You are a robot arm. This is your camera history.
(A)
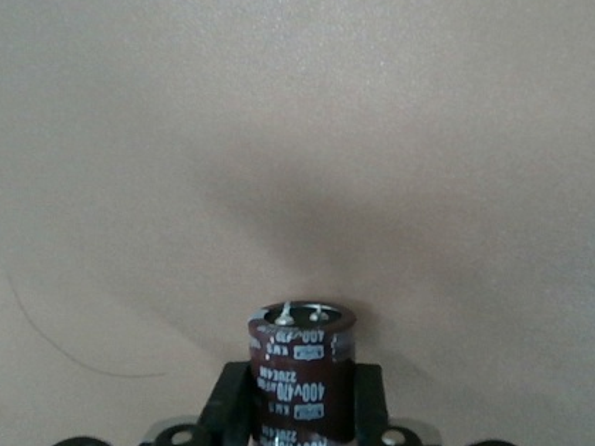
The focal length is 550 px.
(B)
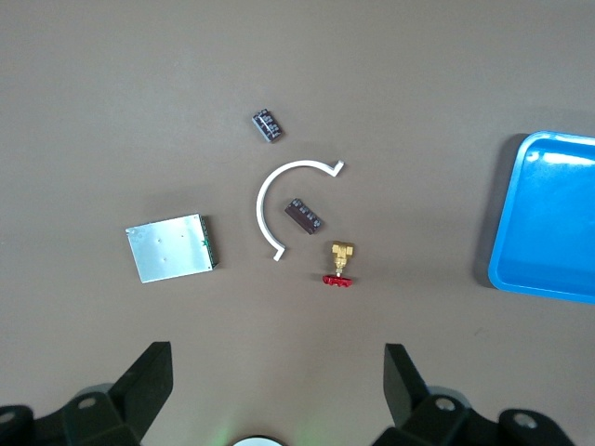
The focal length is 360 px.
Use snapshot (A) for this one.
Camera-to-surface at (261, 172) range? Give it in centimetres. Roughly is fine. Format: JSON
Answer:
{"result_cm": 17}
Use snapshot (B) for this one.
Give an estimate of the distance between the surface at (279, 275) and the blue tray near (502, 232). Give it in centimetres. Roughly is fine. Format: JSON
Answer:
{"result_cm": 38}
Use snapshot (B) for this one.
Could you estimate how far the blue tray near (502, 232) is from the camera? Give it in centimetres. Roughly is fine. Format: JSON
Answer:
{"result_cm": 58}
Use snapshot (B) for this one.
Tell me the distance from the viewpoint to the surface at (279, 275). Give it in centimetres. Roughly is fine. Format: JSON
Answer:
{"result_cm": 64}
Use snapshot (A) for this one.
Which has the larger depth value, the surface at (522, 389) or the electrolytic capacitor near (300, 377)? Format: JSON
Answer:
{"result": "surface at (522, 389)"}
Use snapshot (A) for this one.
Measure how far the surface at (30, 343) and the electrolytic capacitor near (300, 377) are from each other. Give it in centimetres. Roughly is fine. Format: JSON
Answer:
{"result_cm": 11}
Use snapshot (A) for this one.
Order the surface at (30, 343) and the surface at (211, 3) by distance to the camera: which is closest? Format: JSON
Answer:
{"result": "surface at (211, 3)"}
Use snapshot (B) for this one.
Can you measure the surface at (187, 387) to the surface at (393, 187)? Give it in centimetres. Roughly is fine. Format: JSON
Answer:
{"result_cm": 54}
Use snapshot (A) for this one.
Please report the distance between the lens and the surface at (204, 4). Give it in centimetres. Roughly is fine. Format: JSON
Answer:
{"result_cm": 17}
